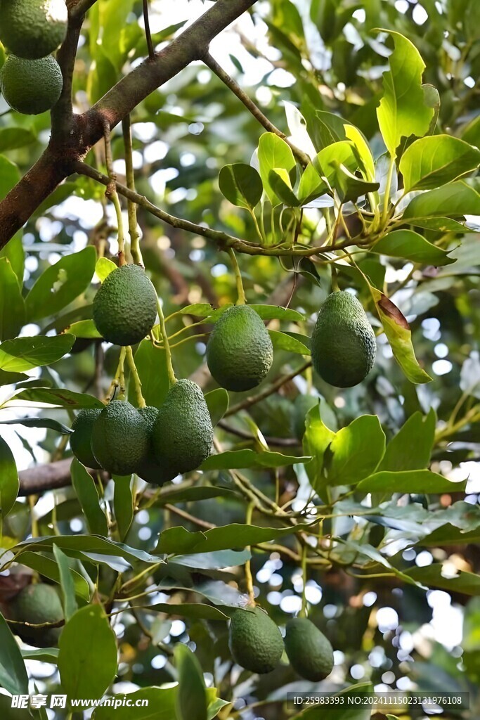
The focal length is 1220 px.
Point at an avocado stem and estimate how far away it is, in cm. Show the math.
Location: (166, 345)
Edges: (157, 297), (173, 385)
Size in the image = sqrt((173 - 157)**2 + (385 - 297)**2) = 89 px
Actual size ~ 9.1 cm
Distance = focal length * actual size / size in the image = 1220 * 9.1 / 89 = 124.7 cm
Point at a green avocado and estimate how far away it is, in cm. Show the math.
Location: (183, 429)
Edges: (176, 474), (187, 380)
Size in the image = sqrt((187 - 176)**2 + (474 - 380)**2) = 95 px
Actual size ~ 9.4 cm
Distance = focal length * actual size / size in the image = 1220 * 9.4 / 95 = 120.7 cm
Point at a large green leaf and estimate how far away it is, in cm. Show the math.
Location: (403, 95)
Edges: (393, 155), (405, 37)
Size in the image = sqrt((405 - 393)**2 + (155 - 37)**2) = 119 px
Actual size ~ 12.0 cm
Distance = focal length * actual size / size in the image = 1220 * 12.0 / 119 = 123.0 cm
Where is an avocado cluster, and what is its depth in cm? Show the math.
Location: (147, 436)
Edges: (70, 446), (211, 425)
Size in the image = sqrt((211 - 70)**2 + (446 - 425)**2) = 143 px
Actual size ~ 14.2 cm
Distance = focal length * actual size / size in the image = 1220 * 14.2 / 143 = 121.1 cm
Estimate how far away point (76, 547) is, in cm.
129.9
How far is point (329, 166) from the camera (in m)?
1.229
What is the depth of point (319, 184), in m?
1.250
